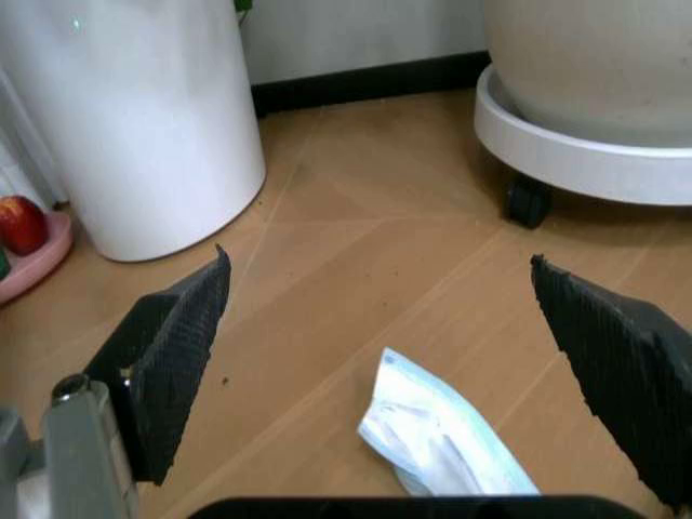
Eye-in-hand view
As the crow flies, the pale blue-white packet near column 438, row 434 to pixel column 566, row 226 is 345 mm.
Of the pale blue-white packet near column 438, row 434 and pixel column 150, row 400, the lower depth value goes to pixel column 150, row 400.
The estimated depth of pixel column 495, row 449 from the camera is 291 mm.
The distance between the lens and pixel column 526, row 342 is 392 mm.
